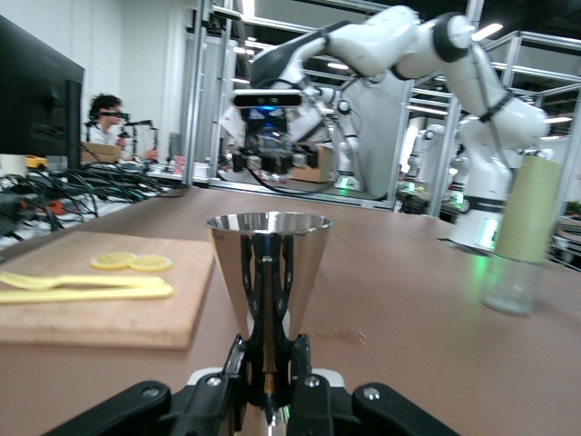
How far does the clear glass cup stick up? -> It's 7.3 cm tall.
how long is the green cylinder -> It comes to about 15.1 cm.
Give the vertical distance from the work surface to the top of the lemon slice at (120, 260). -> Its top is 2.4 cm up.
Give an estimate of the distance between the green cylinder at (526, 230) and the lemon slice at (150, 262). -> ~53.9 cm
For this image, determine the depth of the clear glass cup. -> Looks like 52.7 cm.
